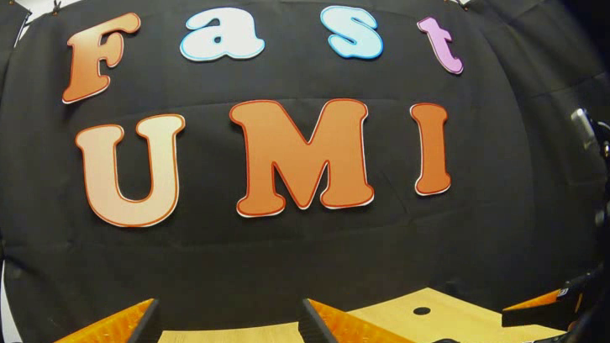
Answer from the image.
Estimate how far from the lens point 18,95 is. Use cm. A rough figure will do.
51 cm
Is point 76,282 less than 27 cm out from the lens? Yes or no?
no
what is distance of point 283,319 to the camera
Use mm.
662 mm
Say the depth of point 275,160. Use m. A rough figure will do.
0.69 m
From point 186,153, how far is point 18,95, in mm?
762 mm
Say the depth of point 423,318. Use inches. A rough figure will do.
25 in
